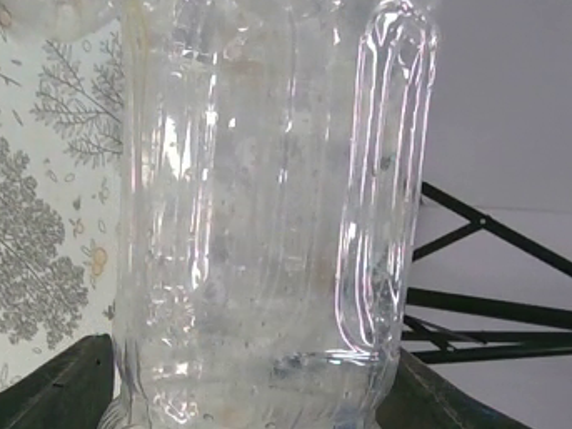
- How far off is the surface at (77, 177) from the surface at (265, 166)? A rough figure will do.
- 10 inches.
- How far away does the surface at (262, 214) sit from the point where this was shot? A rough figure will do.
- 5 inches.
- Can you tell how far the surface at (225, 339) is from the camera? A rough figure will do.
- 5 inches.
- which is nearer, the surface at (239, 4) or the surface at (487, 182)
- The surface at (239, 4).
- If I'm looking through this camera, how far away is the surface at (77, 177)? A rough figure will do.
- 14 inches.
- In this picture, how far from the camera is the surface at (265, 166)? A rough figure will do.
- 6 inches.
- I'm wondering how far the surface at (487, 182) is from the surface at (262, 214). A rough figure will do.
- 33 inches.
